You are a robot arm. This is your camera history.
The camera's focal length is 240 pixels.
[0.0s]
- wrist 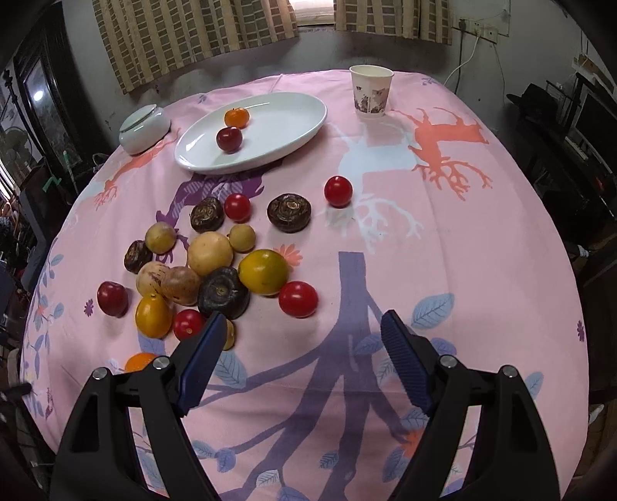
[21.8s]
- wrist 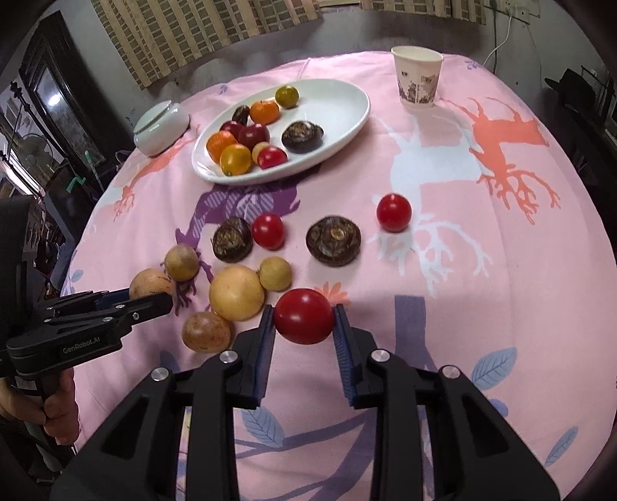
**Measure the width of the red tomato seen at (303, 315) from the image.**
Around 2.9 centimetres.

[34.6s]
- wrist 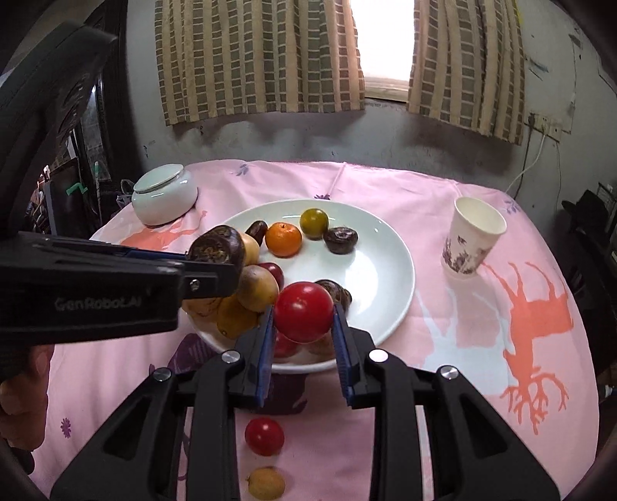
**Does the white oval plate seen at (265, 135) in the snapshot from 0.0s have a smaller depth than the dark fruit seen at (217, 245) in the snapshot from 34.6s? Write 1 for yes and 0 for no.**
0

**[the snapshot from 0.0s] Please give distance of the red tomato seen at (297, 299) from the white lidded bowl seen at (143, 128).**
Around 51.7 centimetres.

